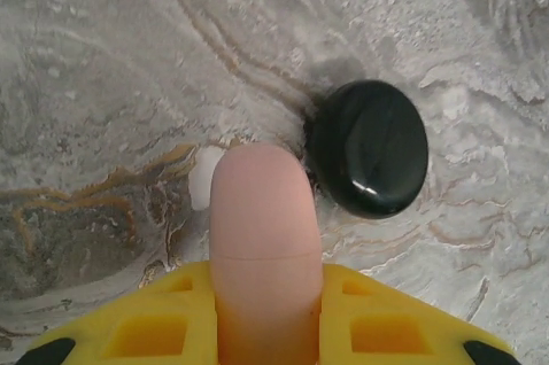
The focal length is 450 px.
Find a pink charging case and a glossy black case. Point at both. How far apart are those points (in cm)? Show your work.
Pink charging case: at (265, 204), depth ≈ 7.9 cm
Glossy black case: at (369, 148), depth ≈ 14.8 cm
Difference in the image plane ≈ 3.5 cm
Depth difference = 14.8 - 7.9 = 6.9 cm
Straight-line distance = sqrt(difference in the image plane^2 + depth difference^2) = sqrt(3.5^2 + 6.9^2) = 7.7 cm
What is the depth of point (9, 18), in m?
0.110
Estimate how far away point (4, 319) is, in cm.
10.2
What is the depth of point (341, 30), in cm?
17.5
